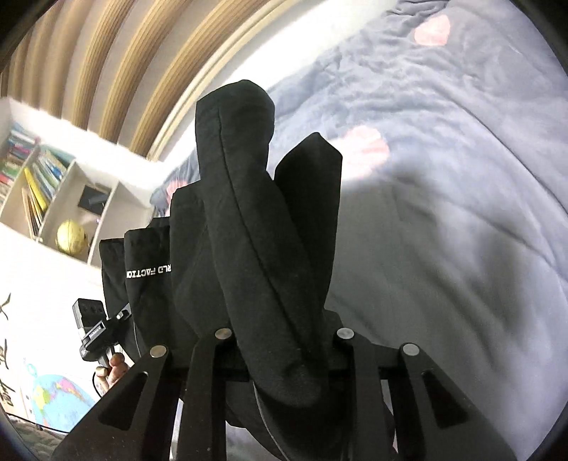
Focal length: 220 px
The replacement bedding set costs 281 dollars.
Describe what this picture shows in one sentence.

A wide-angle view shows a black gripper above a bed with a grayish-blue cover with pale pink shapes, with white shelves holding books and a hand holding a second device off to the left.

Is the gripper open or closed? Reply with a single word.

Closed

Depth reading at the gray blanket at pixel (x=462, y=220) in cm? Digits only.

23

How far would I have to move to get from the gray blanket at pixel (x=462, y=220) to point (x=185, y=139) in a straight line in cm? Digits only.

109

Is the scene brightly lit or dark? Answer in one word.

Bright

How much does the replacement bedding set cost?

281 dollars

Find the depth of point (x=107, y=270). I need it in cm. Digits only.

33

